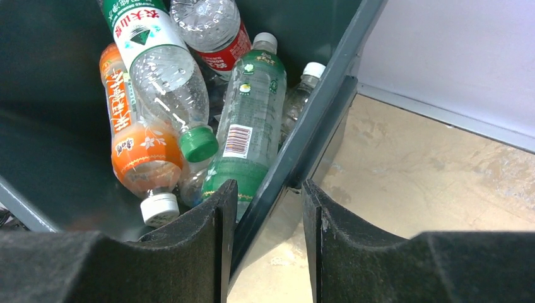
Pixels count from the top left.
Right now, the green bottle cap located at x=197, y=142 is 3.8 inches from the gripper tips.
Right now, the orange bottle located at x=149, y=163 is 5.3 inches from the gripper tips.
